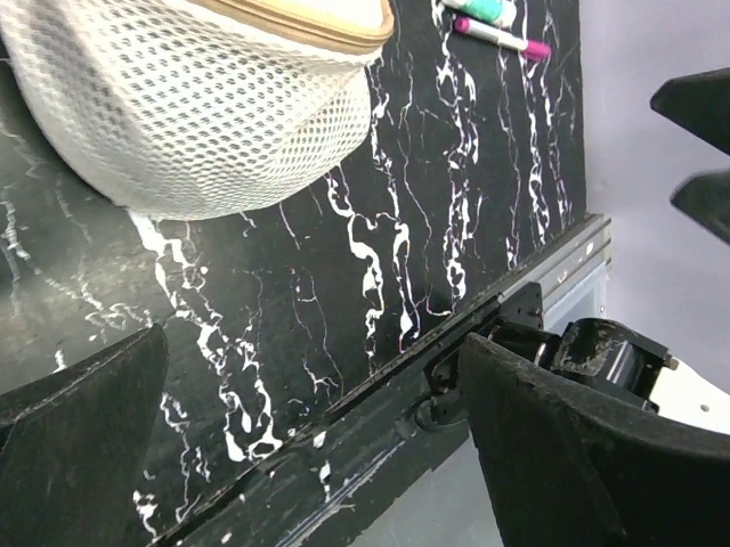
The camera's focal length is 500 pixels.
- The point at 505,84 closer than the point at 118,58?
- Nope.
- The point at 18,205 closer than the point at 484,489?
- Yep.
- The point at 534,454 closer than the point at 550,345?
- Yep.
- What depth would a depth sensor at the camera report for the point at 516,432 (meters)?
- ~0.108 metres.
